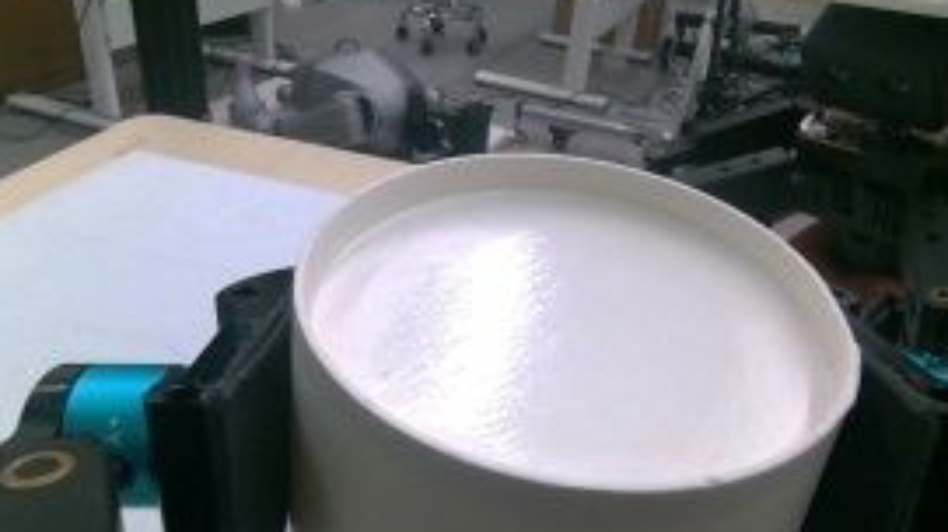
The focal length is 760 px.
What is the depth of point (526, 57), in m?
3.14
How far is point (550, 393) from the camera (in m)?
0.08
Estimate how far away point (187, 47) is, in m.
1.31
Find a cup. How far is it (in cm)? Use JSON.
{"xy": [578, 358], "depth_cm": 8.1}
